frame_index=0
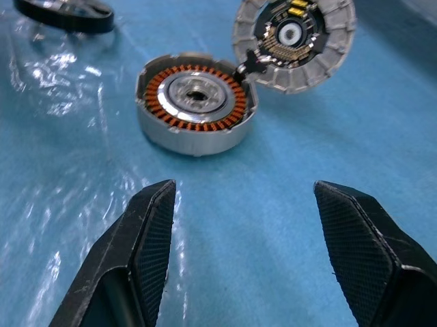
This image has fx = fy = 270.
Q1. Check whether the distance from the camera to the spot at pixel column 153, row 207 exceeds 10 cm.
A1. no

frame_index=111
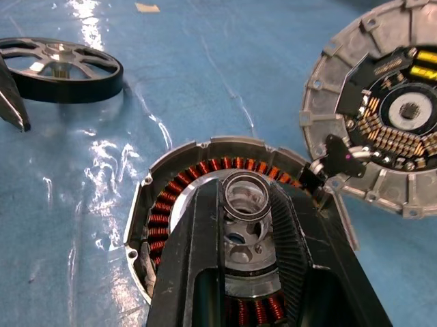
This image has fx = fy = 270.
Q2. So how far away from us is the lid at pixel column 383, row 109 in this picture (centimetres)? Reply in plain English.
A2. It's about 11.9 cm away.

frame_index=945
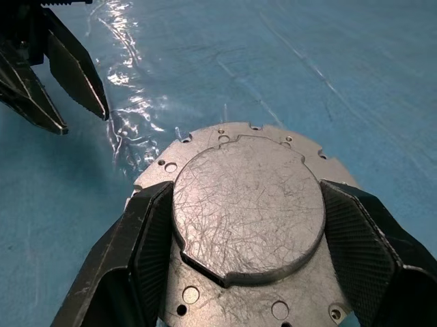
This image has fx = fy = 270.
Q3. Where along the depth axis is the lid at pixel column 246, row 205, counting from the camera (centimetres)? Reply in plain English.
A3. It's about 9.2 cm away.

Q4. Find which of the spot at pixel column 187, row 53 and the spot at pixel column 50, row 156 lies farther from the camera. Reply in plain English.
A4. The spot at pixel column 187, row 53, by depth.

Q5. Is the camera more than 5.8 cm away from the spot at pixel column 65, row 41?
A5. yes

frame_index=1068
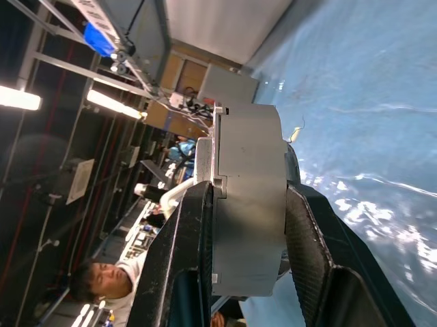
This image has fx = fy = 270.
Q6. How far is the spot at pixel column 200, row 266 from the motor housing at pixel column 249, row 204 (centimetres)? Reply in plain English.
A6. Somewhere around 3.3 cm.

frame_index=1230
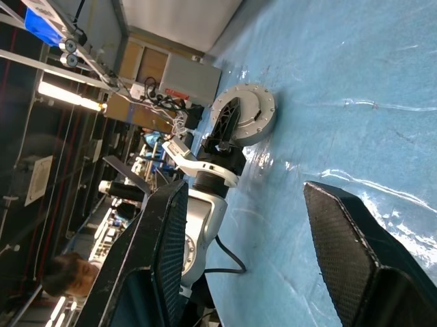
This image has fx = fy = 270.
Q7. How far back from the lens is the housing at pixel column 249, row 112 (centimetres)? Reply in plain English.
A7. 37.0 cm from the camera.

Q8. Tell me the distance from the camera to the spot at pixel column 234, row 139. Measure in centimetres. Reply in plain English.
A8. About 37.7 cm from the camera.

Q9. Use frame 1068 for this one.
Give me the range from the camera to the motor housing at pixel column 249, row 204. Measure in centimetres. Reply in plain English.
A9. Maybe 8.9 cm.

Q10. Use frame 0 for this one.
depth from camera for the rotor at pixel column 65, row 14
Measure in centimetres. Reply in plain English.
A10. Estimated at 22.7 cm.

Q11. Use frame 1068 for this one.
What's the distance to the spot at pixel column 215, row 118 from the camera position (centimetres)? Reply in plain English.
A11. Somewhere near 10.2 cm.

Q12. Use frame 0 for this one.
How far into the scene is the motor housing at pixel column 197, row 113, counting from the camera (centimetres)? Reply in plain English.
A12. Roughly 19.4 cm.

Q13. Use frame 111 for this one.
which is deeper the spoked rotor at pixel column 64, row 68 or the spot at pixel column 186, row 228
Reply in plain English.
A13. It's the spoked rotor at pixel column 64, row 68.

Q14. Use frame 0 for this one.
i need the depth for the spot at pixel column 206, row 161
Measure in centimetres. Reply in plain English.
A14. I'd say 21.3 cm.

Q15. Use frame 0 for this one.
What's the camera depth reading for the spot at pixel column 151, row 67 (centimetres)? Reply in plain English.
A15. Around 20.9 cm.

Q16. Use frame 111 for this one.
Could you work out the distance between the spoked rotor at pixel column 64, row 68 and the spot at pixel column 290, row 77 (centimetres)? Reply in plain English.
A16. That's roughly 19.5 cm.

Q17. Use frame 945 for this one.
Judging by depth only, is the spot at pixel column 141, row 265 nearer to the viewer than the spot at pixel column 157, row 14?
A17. yes

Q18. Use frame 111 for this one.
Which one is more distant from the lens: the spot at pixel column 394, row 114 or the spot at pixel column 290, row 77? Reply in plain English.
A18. I think the spot at pixel column 290, row 77.

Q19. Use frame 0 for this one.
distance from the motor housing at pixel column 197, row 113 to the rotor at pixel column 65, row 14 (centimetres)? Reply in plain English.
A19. ~15.1 cm

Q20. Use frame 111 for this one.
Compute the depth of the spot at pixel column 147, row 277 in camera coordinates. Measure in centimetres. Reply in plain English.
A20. Depth: 9.7 cm.

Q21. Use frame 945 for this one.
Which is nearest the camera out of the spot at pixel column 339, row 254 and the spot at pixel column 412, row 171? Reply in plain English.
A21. It looks like the spot at pixel column 339, row 254 is nearer.

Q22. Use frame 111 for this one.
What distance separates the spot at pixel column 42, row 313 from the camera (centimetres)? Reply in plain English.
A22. Its depth is about 11.4 cm.

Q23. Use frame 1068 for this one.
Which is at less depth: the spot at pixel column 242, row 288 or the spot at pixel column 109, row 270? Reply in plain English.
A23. The closer one is the spot at pixel column 242, row 288.

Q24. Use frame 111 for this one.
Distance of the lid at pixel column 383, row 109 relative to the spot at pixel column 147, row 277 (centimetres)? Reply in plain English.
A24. The distance is about 12.1 cm.

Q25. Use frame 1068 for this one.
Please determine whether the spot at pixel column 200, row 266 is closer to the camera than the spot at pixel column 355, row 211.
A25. yes

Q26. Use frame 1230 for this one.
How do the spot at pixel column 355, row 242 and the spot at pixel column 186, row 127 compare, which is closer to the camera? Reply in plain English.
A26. The nearer one is the spot at pixel column 355, row 242.

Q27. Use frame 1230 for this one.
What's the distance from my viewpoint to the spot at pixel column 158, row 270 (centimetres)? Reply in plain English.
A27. The camera is 6.3 cm from the spot at pixel column 158, row 270.

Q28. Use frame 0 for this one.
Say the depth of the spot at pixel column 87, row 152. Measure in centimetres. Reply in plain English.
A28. 19.9 cm, roughly.

